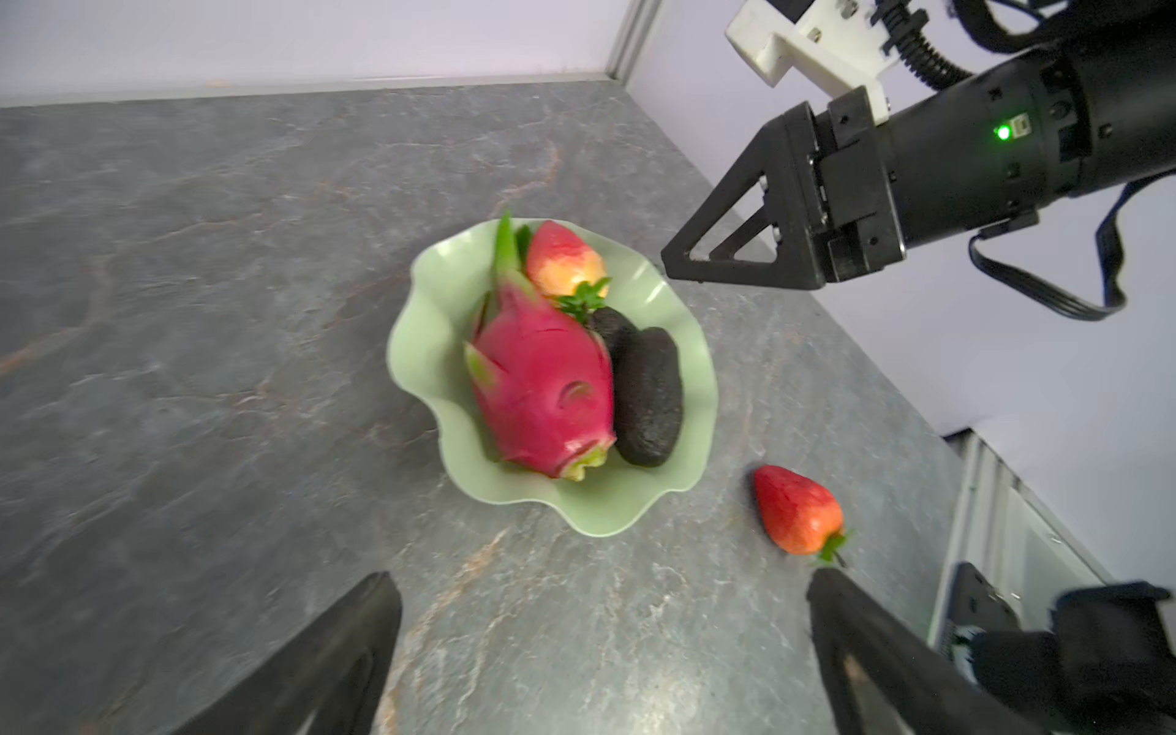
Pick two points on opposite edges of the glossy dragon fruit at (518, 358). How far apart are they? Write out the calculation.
Physical span: about 7.1 cm
Edges: (472, 380), (584, 328)
Span in the image = sqrt((584 - 472)^2 + (380 - 328)^2) = 123 px
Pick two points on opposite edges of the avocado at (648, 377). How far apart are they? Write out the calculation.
Physical span: about 9.0 cm
Edges: (648, 328), (648, 467)
Span in the image = 467 - 328 = 139 px
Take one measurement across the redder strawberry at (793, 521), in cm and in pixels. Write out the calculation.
Physical span: about 5.6 cm
Edges: (782, 549), (811, 480)
Span in the image = sqrt((811 - 782)^2 + (549 - 480)^2) = 75 px
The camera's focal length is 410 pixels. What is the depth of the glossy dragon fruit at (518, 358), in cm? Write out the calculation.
Depth = focal length * physical span / span in the image = 410 * 7.1 / 123 = 23.7 cm
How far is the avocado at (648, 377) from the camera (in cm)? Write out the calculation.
Depth = focal length * physical span / span in the image = 410 * 9.0 / 139 = 26.5 cm
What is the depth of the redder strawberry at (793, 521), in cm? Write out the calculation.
Depth = focal length * physical span / span in the image = 410 * 5.6 / 75 = 30.6 cm
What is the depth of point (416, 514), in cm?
25.3
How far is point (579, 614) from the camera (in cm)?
26.2
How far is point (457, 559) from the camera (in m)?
0.249
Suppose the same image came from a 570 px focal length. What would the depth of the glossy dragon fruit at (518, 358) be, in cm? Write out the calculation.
Depth = focal length * physical span / span in the image = 570 * 7.1 / 123 = 32.9 cm
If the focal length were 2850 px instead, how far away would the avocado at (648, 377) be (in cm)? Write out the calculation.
Depth = focal length * physical span / span in the image = 2850 * 9.0 / 139 = 184.5 cm
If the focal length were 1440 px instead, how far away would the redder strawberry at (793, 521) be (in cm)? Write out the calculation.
Depth = focal length * physical span / span in the image = 1440 * 5.6 / 75 = 107.5 cm
